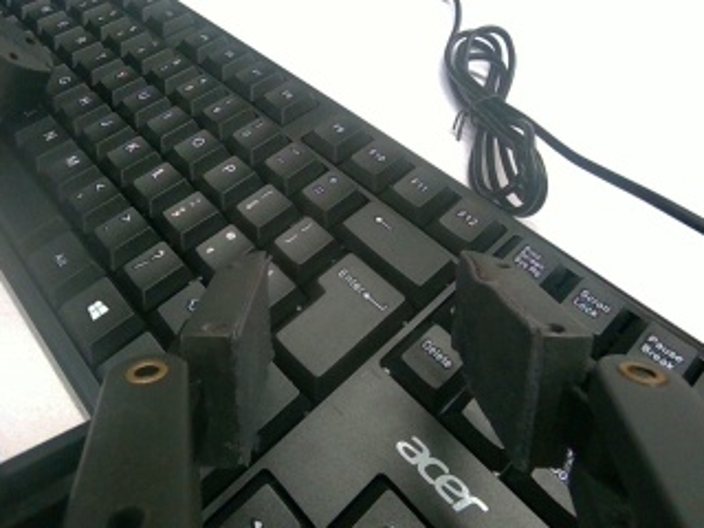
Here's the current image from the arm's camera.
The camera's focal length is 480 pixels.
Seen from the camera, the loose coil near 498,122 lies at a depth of 0.19 meters.
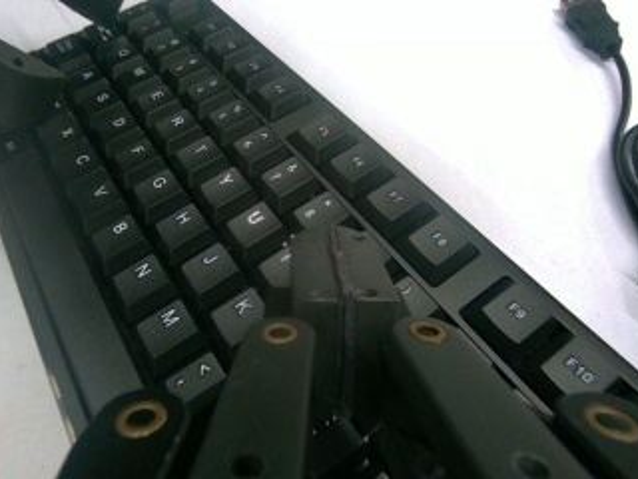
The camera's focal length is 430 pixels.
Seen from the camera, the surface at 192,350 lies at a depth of 0.12 meters.
